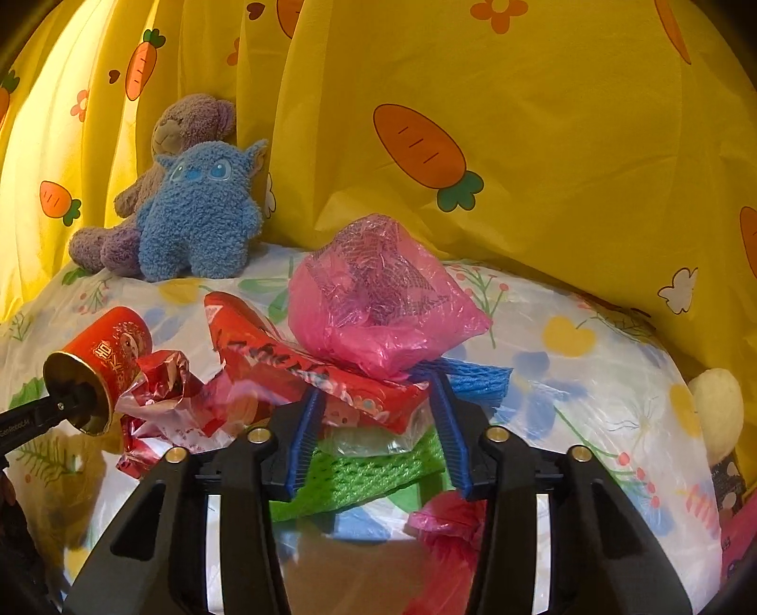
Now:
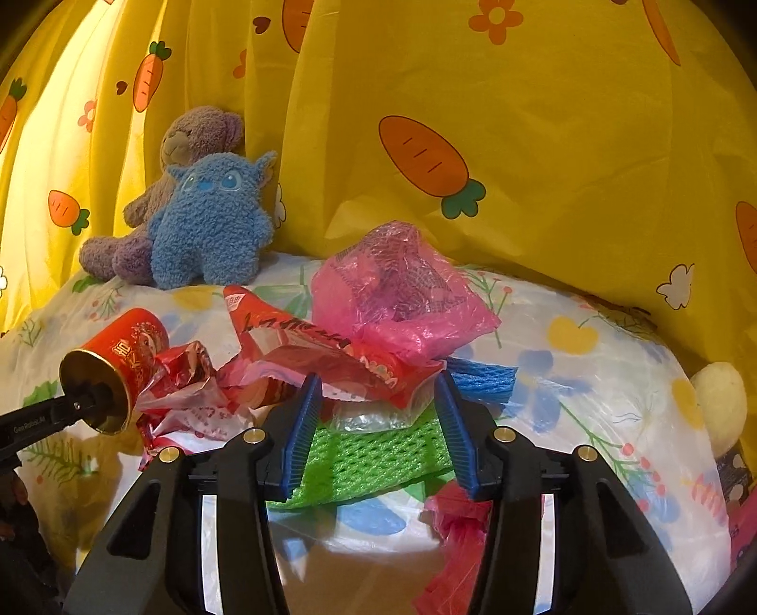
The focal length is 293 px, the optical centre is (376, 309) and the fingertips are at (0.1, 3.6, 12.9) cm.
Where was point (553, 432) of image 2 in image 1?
[547, 439]
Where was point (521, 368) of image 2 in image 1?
[516, 370]
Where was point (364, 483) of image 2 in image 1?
[350, 492]
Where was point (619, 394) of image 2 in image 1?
[616, 400]
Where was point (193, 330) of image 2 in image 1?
[178, 325]
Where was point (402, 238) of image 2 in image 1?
[378, 233]
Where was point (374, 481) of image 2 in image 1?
[361, 490]
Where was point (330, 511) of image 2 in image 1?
[314, 522]
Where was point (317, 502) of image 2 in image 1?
[300, 514]
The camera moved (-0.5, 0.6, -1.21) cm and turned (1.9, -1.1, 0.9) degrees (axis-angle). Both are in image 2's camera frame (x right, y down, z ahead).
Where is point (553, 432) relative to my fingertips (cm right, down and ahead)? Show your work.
Same point in image 1: (547, 439)
Lens distortion: significant, but it mostly cancels in the depth
Corrected for the turn = (547, 439) rotated by (-1.9, 1.1, -0.9) degrees = (560, 450)
Disparity in y = 450 − 432 = 18 px
Pixels from centre = 450 − 309 = 141 px
Depth = (focal length × move down − pixels from centre × move ahead) ÷ disparity = (293 × 0.6 − 141 × (-1.21)) ÷ 18 = (175.8 − (-170.61)) ÷ 18 = 346.41 ÷ 18 = 19.2 cm
Right of the camera ≈ 14.5 cm
Down from the camera ≈ 10.0 cm
From the fingertips = (right, down, depth) − fingertips = (14.5, 10.0, 19.2) − (0.1, 3.6, 12.9) = (14.4, 6.4, 6.3) cm
Between the fingers? no
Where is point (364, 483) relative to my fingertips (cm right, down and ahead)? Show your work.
Same point in image 1: (350, 492)
Lens distortion: too large to triangulate
Depth ≈ 14.2 cm
Right of the camera ≈ -0.7 cm
Down from the camera ≈ 9.7 cm
From the fingertips = (right, down, depth) − fingertips = (-0.7, 9.7, 14.2) − (0.1, 3.6, 12.9) = (-0.8, 6.1, 1.3) cm
Between the fingers? no
